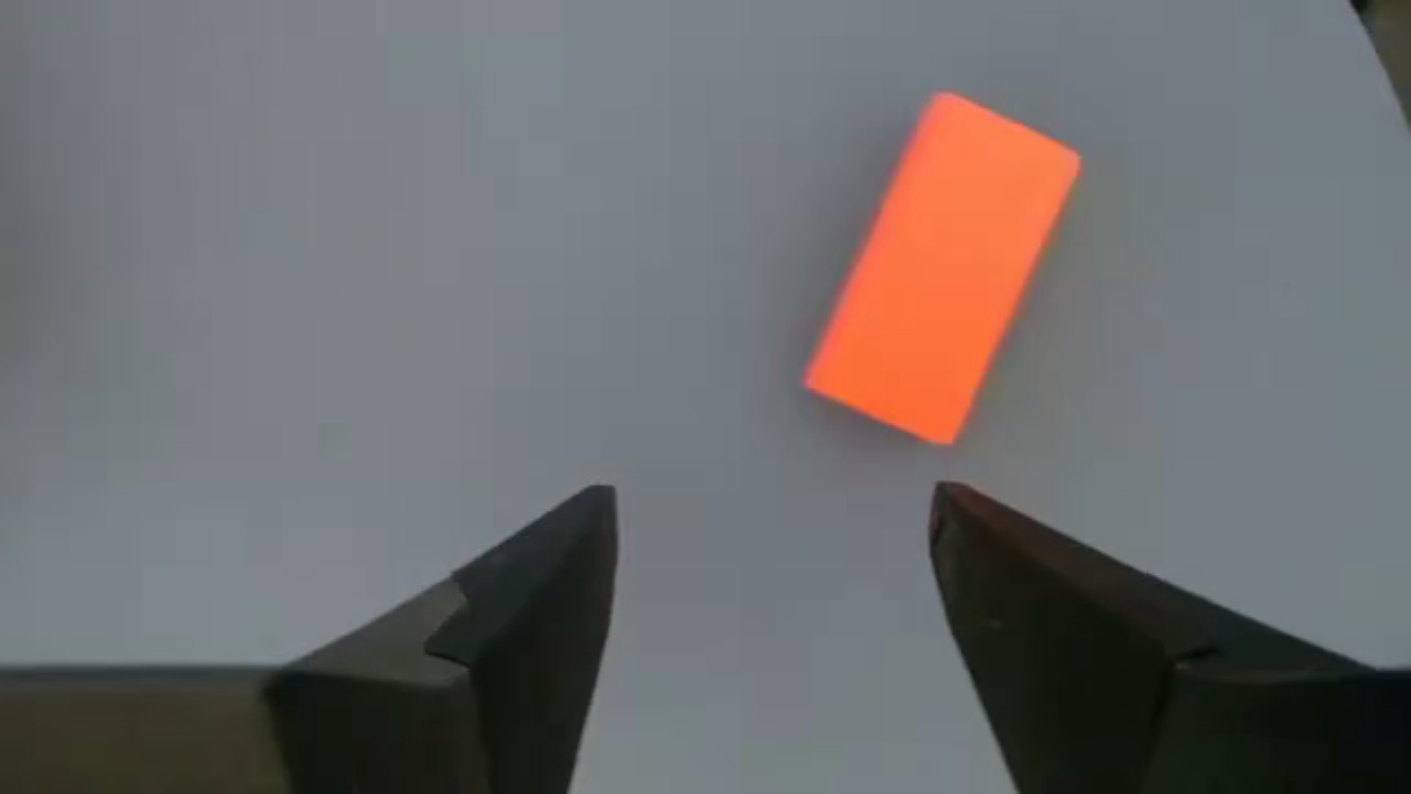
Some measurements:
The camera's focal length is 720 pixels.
Give me the longest visible dimension of the red-orange brick. Use cm. Round it.
6 cm
how wide the red-orange brick is, in cm? Round it.
3 cm
depth of the red-orange brick
Use cm. Round it.
14 cm
